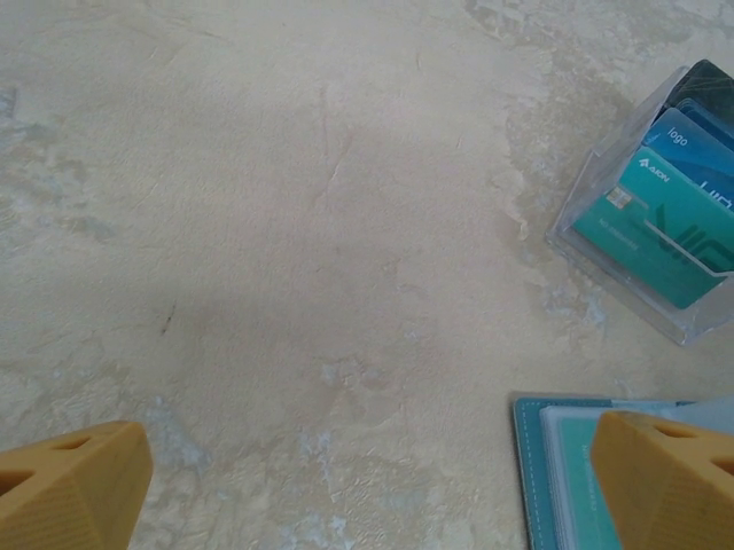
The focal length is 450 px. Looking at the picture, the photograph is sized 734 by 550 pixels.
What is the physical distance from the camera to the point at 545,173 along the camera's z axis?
0.286 m

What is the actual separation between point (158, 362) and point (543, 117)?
0.282m

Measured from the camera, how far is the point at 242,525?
0.168 meters

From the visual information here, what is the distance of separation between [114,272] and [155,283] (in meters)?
0.017

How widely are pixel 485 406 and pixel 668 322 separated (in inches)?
5.42

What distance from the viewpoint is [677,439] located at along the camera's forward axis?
0.243 ft

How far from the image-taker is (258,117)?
240mm

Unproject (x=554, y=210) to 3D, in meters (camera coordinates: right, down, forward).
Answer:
(0.119, -0.038, 0.276)

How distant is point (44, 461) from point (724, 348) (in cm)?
34.1

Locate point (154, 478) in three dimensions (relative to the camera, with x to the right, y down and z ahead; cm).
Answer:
(-7.8, 7.7, 16.6)

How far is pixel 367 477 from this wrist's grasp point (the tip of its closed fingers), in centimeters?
10.7

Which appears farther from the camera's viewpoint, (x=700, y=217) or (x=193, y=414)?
(x=700, y=217)

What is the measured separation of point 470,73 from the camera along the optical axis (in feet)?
0.992

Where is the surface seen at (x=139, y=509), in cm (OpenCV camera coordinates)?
(-4.6, 4.9, 9.2)

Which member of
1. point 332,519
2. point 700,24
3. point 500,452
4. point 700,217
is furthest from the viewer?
point 700,24

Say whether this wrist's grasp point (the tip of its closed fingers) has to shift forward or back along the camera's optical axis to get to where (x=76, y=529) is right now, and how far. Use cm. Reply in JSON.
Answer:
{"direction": "back", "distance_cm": 2.0}

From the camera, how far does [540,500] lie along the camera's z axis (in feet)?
0.654

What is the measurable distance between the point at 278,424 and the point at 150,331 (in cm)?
6.5

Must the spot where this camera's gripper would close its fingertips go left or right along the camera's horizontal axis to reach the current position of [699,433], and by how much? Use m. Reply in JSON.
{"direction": "right", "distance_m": 0.057}

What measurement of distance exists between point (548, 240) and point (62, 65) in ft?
0.904

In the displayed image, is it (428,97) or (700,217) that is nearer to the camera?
(700,217)

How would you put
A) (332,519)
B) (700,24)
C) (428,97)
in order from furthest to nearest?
(700,24)
(428,97)
(332,519)

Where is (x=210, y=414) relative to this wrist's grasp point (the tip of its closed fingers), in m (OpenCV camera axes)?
(-0.062, 0.023, 0.086)

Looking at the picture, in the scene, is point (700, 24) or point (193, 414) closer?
point (193, 414)

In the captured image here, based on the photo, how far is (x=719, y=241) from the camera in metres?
0.243

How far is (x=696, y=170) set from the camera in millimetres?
250

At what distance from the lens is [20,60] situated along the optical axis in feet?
0.703
